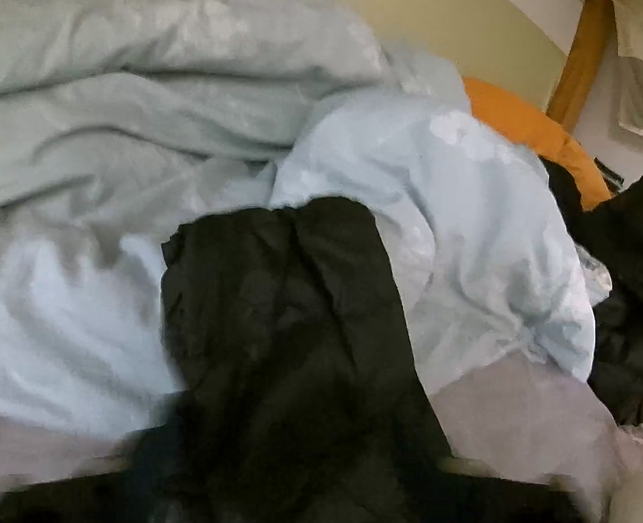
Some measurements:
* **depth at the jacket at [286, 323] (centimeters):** 14
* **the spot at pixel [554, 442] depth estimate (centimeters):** 23
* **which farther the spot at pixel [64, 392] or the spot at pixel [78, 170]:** spot at pixel [78, 170]
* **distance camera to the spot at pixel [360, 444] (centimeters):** 13
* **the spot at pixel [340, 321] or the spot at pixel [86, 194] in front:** spot at pixel [340, 321]
